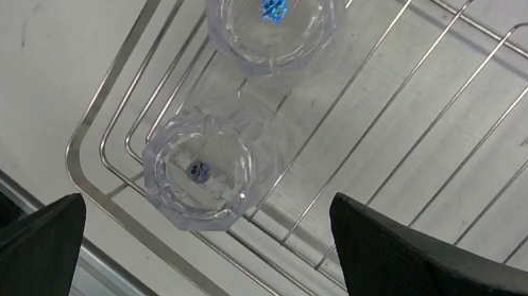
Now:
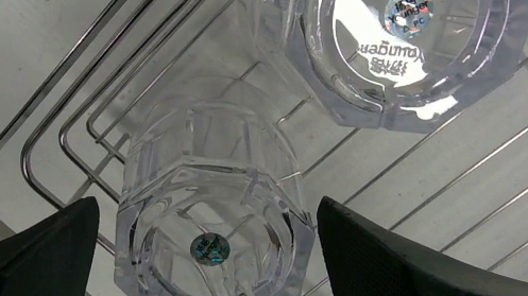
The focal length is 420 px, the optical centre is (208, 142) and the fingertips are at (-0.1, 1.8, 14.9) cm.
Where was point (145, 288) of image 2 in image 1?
[164, 201]
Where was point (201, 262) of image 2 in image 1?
[195, 181]
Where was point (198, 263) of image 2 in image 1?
[194, 182]
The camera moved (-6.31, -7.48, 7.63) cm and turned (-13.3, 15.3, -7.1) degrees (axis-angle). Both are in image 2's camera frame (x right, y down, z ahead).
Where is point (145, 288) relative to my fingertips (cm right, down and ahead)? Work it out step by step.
Match in image 1: (164, 201)
Lens distortion: small
With the camera's turn undone = (164, 201) rotated by (13.3, -15.3, 7.1) degrees = (43, 90)
Shift in y = 90 - 288 = -198 px
Pixels from centre = 90 - 142 = -52 px
Depth = (focal length * move down - pixels from centre * move ahead) / shift = (420 * (-7.48) - (-52) * 7.63) / (-198) = (-3141.6 - (-396.76)) / (-198) = -2744.84 / (-198) = 13.9 cm
Right of the camera = (x - centre x) * depth / focal length = (145 - 208) * 13.9 / 420 = -2.1 cm
Down from the camera = (y - centre y) * depth / focal length = (288 - 142) * 13.9 / 420 = 4.8 cm
From the fingertips = (right, down, depth) - fingertips = (-2.1, 4.8, 13.9) - (-0.1, 1.8, 14.9) = (-2.0, 3.0, -1.0) cm
Would the fingertips close on that exact spot? maybe
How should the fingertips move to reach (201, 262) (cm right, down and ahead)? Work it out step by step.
Match in image 1: (195, 181)
Lens distortion: small
With the camera's turn undone = (195, 181) rotated by (13.3, -15.3, 7.1) degrees = (80, 73)
Shift in y = 73 - 262 = -189 px
Pixels from centre = 73 - 142 = -69 px
Depth = (focal length * move down - pixels from centre * move ahead) / shift = (420 * (-7.48) - (-69) * 7.63) / (-189) = (-3141.6 - (-526.47)) / (-189) = -2615.13 / (-189) = 13.8 cm
Right of the camera = (x - centre x) * depth / focal length = (201 - 208) * 13.8 / 420 = -0.2 cm
Down from the camera = (y - centre y) * depth / focal length = (262 - 142) * 13.8 / 420 = 3.9 cm
From the fingertips = (right, down, depth) - fingertips = (-0.2, 3.9, 13.8) - (-0.1, 1.8, 14.9) = (-0.1, 2.1, -1.1) cm
Would the fingertips close on that exact spot? yes
